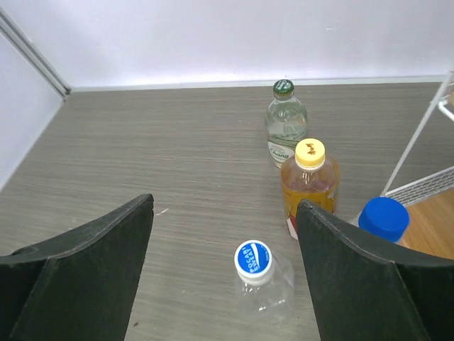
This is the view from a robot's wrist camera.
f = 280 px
<question>Should the yellow cap at [309, 152] be moved right or left so that it lands in the horizontal middle of the photo?</question>
<answer>left</answer>
<question>For grasp planning: is the width of the yellow cap at [309, 152] more than 7 cm? (Y/N)</question>
<answer>N</answer>
